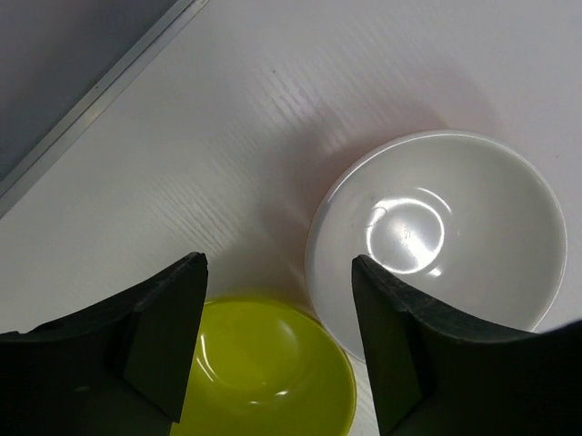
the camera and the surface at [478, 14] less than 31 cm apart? Yes.
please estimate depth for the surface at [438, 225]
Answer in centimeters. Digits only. 20.6
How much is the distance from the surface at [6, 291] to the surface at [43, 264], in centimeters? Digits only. 3.2
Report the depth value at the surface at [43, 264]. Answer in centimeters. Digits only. 21.9
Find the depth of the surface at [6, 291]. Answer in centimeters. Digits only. 22.3
